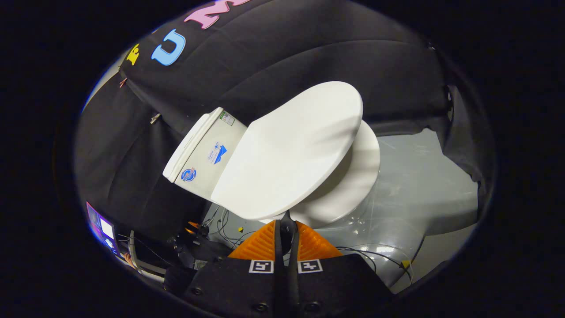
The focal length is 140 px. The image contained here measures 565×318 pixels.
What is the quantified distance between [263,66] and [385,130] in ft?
2.018

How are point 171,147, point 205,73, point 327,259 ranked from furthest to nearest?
point 171,147, point 205,73, point 327,259

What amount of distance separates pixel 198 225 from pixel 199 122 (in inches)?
40.31

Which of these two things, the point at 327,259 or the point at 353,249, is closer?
the point at 327,259

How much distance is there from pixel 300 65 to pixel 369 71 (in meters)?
0.274

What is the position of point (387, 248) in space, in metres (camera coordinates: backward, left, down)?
(-0.292, -0.318, 0.303)

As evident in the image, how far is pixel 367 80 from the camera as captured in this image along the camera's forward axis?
1.346ft

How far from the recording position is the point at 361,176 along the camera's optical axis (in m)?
0.197

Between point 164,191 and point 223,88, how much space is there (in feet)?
3.327

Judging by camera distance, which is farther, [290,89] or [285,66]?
[290,89]

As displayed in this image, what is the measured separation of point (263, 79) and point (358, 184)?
60.0 centimetres

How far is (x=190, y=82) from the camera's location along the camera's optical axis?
557 mm

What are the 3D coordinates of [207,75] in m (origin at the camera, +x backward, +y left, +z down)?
(-0.519, 0.403, -0.521)

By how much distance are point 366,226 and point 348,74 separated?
2.071ft

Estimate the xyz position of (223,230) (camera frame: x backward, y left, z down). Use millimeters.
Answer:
(-929, 486, 576)

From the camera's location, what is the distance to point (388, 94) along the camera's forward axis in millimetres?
425

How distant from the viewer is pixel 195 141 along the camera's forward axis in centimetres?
40.8

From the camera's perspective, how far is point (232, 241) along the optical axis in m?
0.791

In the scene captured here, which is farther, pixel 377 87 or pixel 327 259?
pixel 377 87

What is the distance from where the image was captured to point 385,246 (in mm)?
302

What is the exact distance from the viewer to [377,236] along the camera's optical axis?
0.340 metres

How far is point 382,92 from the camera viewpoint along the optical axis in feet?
1.406

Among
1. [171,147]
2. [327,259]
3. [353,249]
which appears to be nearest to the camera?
[327,259]
